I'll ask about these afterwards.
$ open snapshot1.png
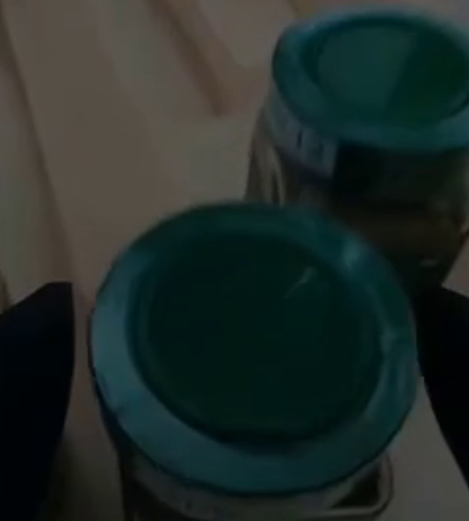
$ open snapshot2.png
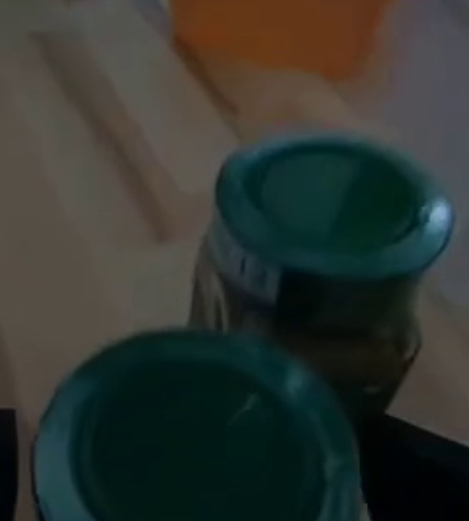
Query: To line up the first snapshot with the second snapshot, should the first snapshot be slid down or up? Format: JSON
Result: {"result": "down"}
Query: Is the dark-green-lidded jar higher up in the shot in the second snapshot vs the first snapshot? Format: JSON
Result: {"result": "no"}
